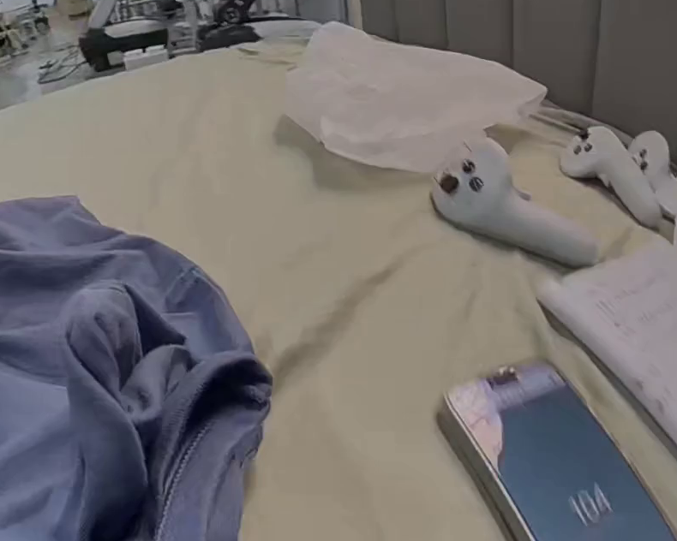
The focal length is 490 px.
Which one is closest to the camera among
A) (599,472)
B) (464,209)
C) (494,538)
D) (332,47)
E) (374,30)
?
(494,538)

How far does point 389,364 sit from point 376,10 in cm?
96.1

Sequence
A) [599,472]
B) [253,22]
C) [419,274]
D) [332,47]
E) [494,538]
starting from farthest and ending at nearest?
[253,22] > [332,47] > [419,274] > [599,472] > [494,538]

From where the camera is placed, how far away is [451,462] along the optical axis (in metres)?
0.200

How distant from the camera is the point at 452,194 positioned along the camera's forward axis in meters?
0.368

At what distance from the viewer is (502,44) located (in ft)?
2.332

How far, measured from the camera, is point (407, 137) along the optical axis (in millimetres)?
430

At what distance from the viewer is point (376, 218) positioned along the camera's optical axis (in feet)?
1.195

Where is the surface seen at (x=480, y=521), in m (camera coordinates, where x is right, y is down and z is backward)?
(0.063, 0.095, -0.178)

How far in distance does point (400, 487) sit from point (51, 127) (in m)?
0.673

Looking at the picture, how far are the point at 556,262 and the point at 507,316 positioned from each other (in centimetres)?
8.6

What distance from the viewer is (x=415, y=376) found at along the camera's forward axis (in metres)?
0.240

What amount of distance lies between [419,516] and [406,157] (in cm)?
30.9

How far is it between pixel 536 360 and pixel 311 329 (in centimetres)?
12.2

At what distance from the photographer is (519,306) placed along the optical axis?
29.1 centimetres

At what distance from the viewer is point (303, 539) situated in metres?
0.165

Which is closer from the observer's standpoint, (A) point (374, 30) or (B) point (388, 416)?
(B) point (388, 416)

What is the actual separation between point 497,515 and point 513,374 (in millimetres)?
76

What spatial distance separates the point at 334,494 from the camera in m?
0.183

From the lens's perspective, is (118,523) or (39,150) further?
(39,150)

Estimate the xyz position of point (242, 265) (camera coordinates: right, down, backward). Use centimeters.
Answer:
(-6.0, -0.3, -30.9)

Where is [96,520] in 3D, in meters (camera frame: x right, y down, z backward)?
(-0.068, 0.073, -0.116)

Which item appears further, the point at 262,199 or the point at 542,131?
the point at 542,131
